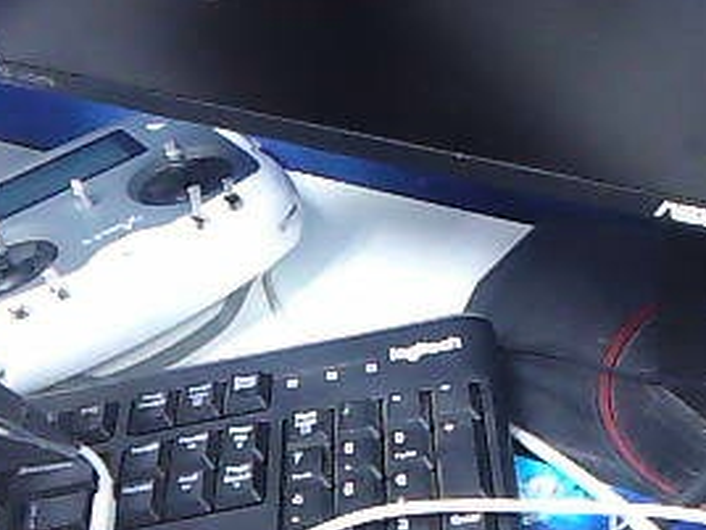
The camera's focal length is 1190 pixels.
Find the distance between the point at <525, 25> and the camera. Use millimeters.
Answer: 333 mm
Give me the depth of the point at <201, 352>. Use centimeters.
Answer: 56 cm
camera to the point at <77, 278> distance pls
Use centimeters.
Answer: 53 cm
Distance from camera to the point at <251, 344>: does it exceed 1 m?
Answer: No
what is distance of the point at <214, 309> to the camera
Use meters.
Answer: 0.55 m
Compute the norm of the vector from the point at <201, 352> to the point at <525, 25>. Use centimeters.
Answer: 28 cm
